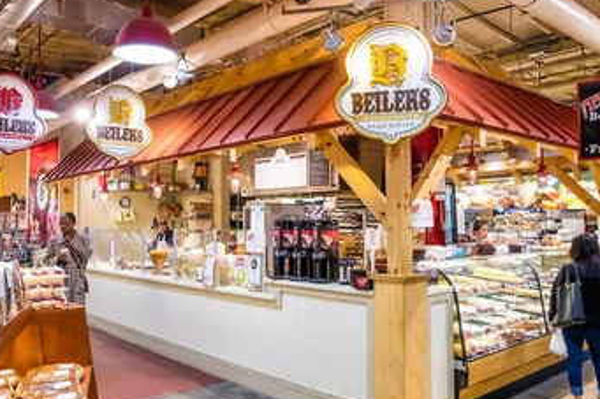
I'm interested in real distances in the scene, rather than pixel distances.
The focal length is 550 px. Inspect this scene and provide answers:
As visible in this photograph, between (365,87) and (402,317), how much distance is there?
191 cm

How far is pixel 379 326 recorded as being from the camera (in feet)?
15.6

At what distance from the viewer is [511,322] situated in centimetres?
606

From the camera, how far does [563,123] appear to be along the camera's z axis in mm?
7147

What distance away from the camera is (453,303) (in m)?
5.17

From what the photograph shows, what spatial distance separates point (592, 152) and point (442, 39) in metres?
2.39

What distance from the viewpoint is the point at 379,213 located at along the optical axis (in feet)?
15.9

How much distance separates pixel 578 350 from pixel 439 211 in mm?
5131

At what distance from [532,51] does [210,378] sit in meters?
8.52

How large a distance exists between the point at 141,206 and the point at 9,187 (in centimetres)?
526

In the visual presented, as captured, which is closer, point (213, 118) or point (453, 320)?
point (453, 320)

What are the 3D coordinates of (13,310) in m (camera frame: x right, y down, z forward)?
(-1.41, 0.54, 2.65)

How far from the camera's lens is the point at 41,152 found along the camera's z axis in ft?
46.4

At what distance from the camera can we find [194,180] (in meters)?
13.4

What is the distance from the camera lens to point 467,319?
5696 mm

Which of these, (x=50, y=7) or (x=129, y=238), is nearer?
(x=50, y=7)

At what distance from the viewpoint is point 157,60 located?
4921 millimetres

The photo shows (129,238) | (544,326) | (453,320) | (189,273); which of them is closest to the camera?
(453,320)

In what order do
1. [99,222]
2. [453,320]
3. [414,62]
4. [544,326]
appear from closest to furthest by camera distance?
[414,62] < [453,320] < [544,326] < [99,222]

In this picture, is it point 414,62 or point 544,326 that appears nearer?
point 414,62

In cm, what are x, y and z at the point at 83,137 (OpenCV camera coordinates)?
(-487, -138, 1218)

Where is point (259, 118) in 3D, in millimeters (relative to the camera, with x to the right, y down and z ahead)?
(-424, -835, 5656)

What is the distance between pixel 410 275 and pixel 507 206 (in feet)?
35.9
